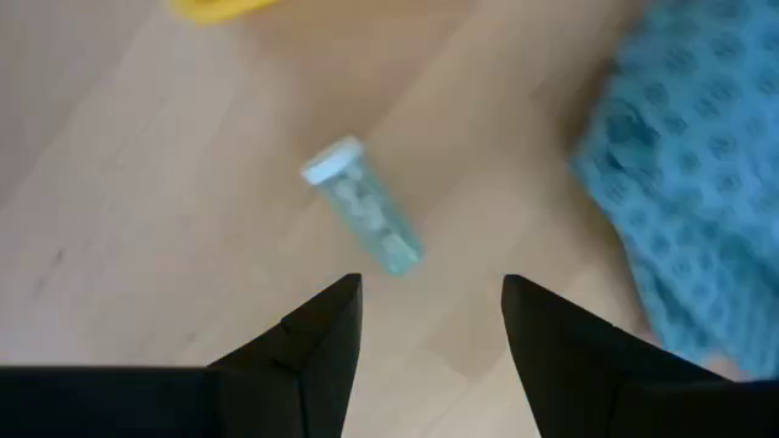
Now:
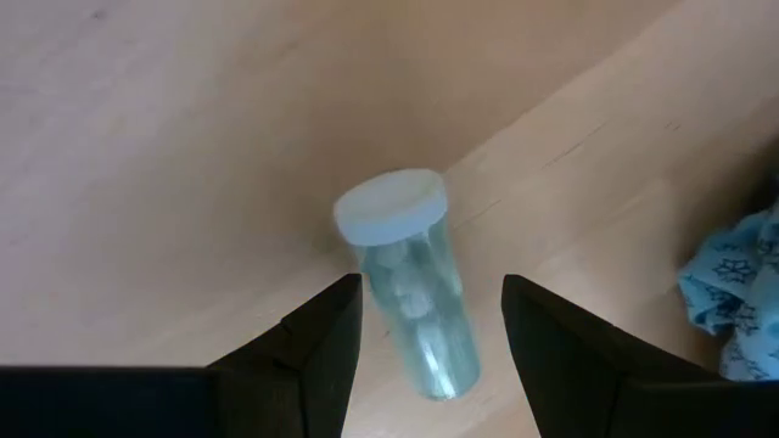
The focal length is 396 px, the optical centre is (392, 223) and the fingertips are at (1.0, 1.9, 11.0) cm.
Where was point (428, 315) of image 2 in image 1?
[383, 227]
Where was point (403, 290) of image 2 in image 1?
[362, 212]
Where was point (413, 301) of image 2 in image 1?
[371, 219]
